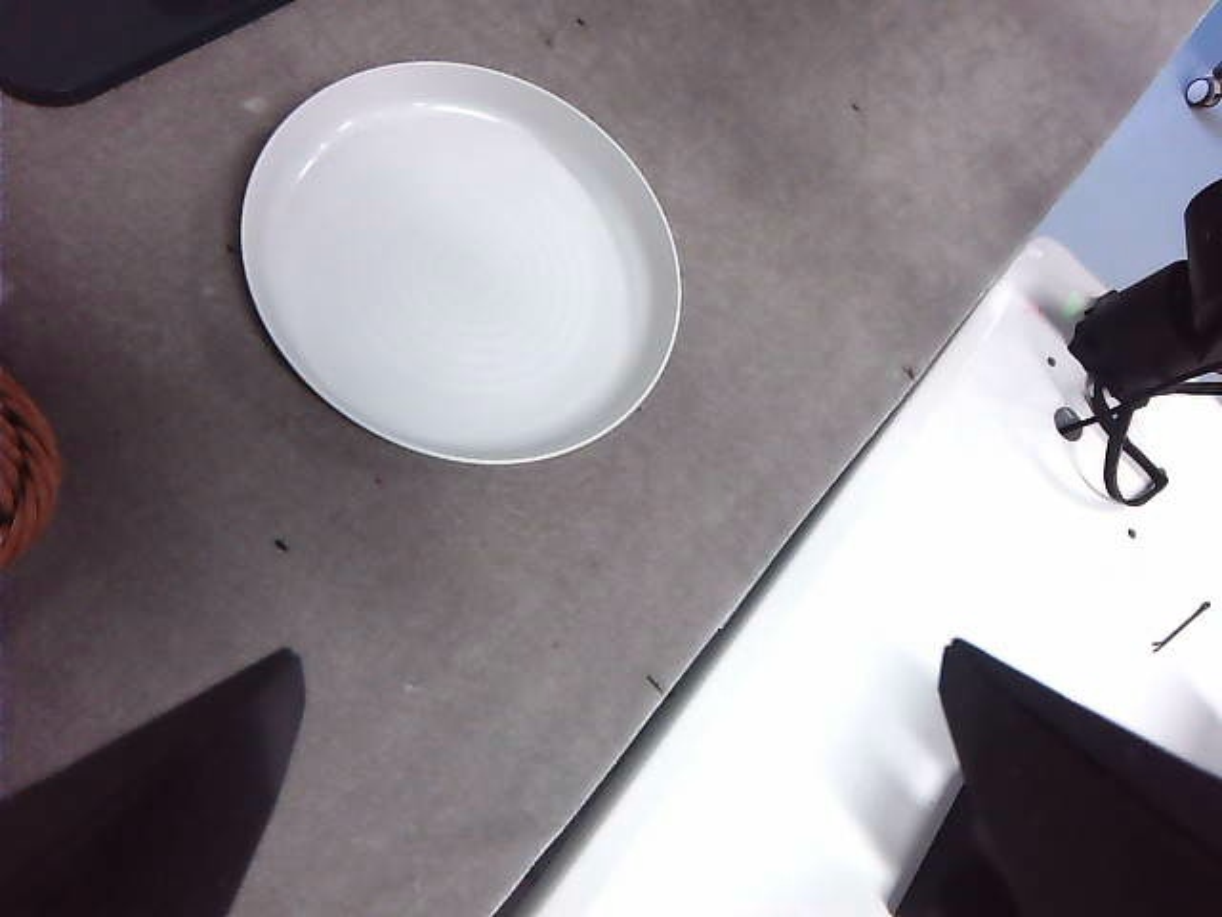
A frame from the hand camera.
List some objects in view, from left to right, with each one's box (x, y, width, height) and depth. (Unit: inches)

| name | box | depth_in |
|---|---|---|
| brown wicker basket | [0, 369, 63, 198] | 9.8 |
| white plate | [242, 63, 438, 401] | 15.0 |

